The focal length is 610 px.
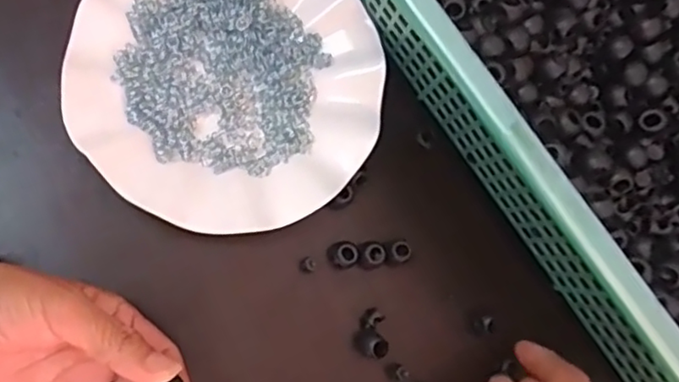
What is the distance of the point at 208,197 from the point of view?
0.343 metres

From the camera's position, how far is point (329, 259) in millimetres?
375

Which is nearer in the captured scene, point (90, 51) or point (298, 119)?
point (90, 51)

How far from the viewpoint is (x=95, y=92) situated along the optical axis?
32.9 cm

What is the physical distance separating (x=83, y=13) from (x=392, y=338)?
0.265m

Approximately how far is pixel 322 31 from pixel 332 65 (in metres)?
0.024

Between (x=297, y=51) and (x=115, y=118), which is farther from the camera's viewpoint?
(x=297, y=51)

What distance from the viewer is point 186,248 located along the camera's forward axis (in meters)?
0.362

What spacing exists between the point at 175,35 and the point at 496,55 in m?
0.180

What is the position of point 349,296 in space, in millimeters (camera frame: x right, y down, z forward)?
(4, 62, 375)

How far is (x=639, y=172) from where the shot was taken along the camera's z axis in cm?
35.9

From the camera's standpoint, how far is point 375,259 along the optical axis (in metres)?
0.369

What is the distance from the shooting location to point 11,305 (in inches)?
10.15

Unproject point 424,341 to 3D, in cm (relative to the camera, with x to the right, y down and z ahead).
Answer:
(4.7, 8.8, 38.1)

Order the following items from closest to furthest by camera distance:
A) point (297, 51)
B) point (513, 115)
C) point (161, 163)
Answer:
point (513, 115)
point (161, 163)
point (297, 51)

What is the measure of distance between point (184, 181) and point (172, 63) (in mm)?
73

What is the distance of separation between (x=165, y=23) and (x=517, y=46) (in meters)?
0.197

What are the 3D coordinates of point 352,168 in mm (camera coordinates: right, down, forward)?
(6, -14, 363)

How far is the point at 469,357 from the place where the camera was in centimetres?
38.5

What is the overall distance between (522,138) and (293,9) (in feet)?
0.536

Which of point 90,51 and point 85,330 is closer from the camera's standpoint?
point 85,330

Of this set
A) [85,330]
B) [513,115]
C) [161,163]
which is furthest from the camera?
[161,163]

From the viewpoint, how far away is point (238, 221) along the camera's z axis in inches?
13.42
